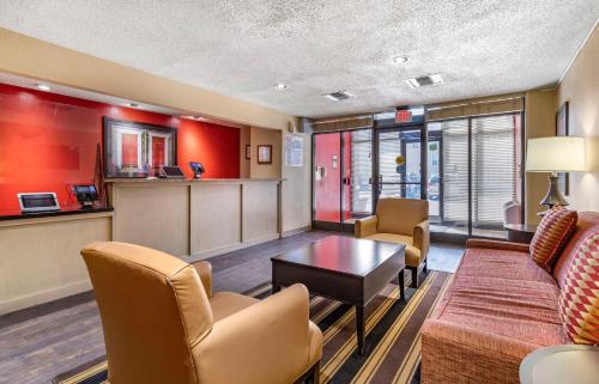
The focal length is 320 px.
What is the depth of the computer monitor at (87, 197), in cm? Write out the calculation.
Edges: (74, 194), (98, 194)
Physical size ≈ 25.9 cm
Size in the image = 98 - 74 = 24 px
Depth = focal length · physical size / size in the image = 320 · 25.9 / 24 = 345.3 cm
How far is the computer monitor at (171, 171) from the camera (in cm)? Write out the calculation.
Edges: (160, 173), (183, 173)
Physical size ≈ 33.9 cm
Size in the image = 183 - 160 = 23 px
Depth = focal length · physical size / size in the image = 320 · 33.9 / 23 = 471.7 cm
